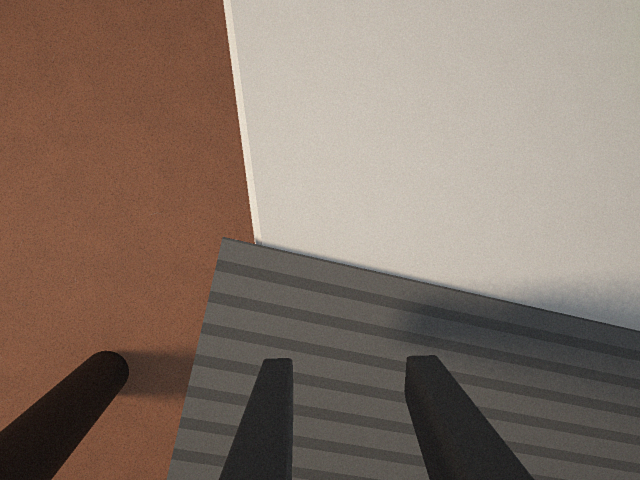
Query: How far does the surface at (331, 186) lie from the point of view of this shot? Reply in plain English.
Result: By my estimate, the surface at (331, 186) is 5.6in from the camera.
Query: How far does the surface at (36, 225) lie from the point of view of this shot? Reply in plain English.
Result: By my estimate, the surface at (36, 225) is 31.8in from the camera.
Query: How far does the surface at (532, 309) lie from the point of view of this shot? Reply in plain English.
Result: By my estimate, the surface at (532, 309) is 6.1in from the camera.
